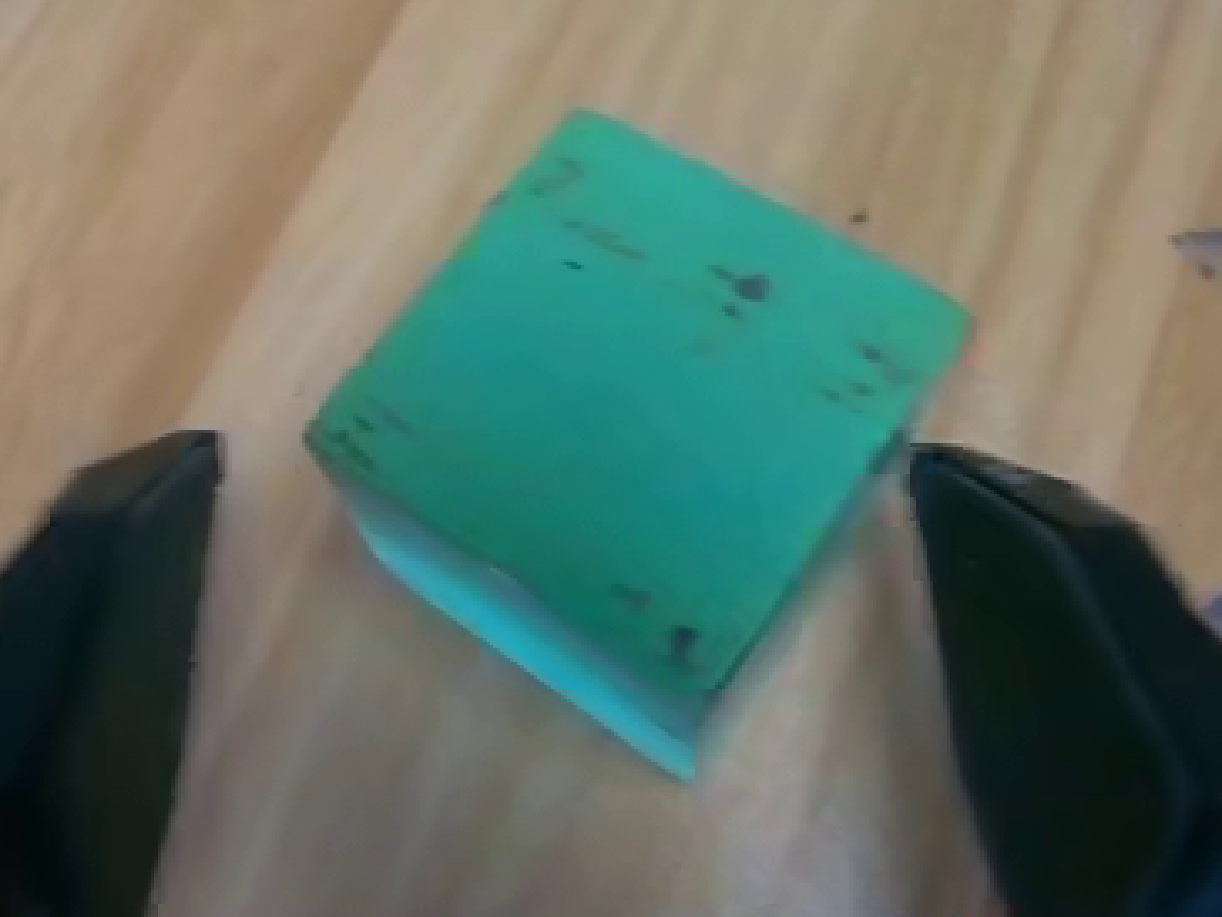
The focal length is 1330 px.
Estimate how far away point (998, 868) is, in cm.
10.4
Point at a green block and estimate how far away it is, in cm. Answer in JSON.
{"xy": [639, 431], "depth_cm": 10.3}
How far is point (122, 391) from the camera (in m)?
0.158
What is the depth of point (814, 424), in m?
0.102
